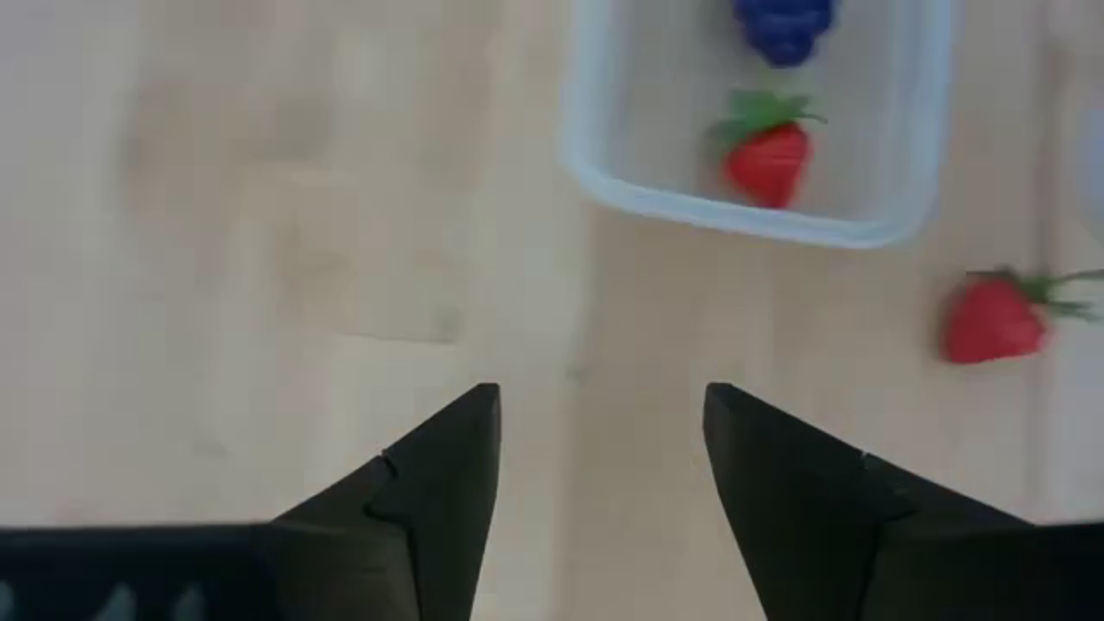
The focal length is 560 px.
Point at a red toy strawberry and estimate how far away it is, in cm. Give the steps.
Pixel: (761, 137)
Opposite edges: (741, 190), (780, 99)
Size in pixels = √((780 - 741)² + (190 - 99)²) = 99 px
True size ≈ 3.9 cm
Distance from the camera = focal length · true size / size in pixels = 560 · 3.9 / 99 = 22.1 cm
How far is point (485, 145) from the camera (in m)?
0.225
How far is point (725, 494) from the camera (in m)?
0.096
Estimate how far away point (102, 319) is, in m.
0.210
